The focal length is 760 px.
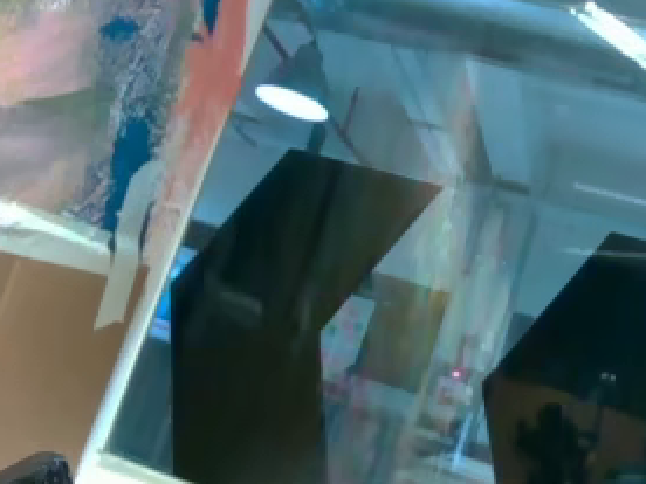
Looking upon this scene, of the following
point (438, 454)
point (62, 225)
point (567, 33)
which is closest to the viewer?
point (62, 225)

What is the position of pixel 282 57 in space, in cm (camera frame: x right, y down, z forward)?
(-5.1, -25.1, 104.7)

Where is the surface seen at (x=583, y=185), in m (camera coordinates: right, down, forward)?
(0.319, -0.068, 0.893)

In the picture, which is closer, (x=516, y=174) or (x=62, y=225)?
(x=62, y=225)

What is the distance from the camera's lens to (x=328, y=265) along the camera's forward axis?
96.4cm

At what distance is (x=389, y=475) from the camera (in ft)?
2.894

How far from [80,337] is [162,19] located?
36.0cm

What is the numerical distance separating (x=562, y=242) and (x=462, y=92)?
23.6cm

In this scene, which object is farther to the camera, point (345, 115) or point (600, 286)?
point (345, 115)

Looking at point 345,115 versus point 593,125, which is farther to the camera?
point 345,115

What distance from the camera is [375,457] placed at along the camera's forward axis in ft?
2.927

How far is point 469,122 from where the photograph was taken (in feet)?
3.126

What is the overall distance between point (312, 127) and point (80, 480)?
1.676ft

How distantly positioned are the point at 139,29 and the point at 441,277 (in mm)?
438

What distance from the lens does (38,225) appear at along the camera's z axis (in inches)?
30.41

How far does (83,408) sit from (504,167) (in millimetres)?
570

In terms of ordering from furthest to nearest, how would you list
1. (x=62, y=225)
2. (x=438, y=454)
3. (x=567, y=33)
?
(x=567, y=33)
(x=438, y=454)
(x=62, y=225)

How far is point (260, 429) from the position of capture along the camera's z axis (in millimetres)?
942

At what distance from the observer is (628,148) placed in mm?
889

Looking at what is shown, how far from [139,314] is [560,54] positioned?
0.620 metres

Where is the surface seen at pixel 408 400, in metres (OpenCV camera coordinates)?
(0.103, 0.187, 0.896)

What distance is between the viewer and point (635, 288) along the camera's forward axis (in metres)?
0.847

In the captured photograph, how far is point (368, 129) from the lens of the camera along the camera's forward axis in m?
0.990
